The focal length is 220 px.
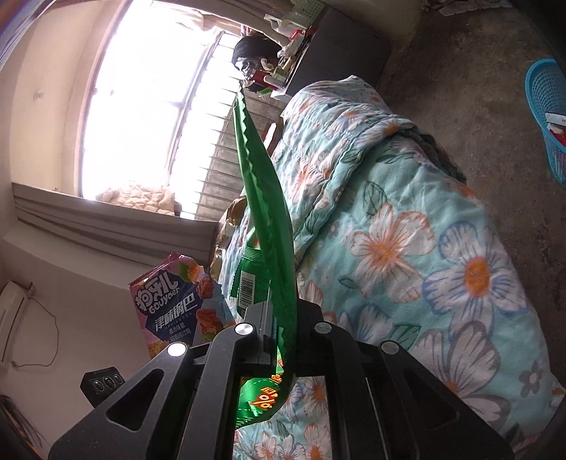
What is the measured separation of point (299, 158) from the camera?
274mm

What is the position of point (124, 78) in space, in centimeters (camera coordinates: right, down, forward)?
(-177.8, -176.6, 150.3)

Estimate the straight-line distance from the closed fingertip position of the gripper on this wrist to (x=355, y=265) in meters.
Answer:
0.063

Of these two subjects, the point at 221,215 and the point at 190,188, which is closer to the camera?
the point at 190,188

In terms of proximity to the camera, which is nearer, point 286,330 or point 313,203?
point 286,330

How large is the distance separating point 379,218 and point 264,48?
4.936 feet

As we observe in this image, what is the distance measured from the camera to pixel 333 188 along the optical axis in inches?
7.48

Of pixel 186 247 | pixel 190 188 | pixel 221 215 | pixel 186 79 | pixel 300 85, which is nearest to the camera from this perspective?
pixel 300 85

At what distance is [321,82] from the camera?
0.425 m

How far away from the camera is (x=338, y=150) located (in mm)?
193

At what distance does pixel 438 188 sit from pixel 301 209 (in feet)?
0.470

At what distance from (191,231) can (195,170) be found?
3.456 feet

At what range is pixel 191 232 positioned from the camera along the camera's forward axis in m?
1.565

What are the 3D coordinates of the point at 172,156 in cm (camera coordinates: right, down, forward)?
(-119.5, -85.5, 208.4)

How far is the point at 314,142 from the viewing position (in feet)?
0.810

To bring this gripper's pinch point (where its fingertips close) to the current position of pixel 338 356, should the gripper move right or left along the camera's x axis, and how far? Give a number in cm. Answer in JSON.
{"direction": "right", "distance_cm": 1.8}

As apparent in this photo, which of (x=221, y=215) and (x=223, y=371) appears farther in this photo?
(x=221, y=215)

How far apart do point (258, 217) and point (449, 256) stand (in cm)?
10.3

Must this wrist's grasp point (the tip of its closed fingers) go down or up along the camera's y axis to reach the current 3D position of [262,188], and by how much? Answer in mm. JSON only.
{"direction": "up", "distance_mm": 53}

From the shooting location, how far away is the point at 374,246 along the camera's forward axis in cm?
14.6

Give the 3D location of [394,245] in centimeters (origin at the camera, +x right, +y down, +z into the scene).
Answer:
(7.5, 0.7, 13.0)

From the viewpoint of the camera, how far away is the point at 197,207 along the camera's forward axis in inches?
101.08

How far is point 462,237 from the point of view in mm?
89

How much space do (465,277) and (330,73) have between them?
1053mm

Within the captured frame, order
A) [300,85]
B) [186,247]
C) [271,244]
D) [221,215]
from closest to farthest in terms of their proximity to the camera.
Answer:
1. [271,244]
2. [300,85]
3. [186,247]
4. [221,215]

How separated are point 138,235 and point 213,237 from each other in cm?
59.9

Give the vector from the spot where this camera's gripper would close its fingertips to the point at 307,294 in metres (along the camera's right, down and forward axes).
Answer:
(0.026, 0.025, 0.085)
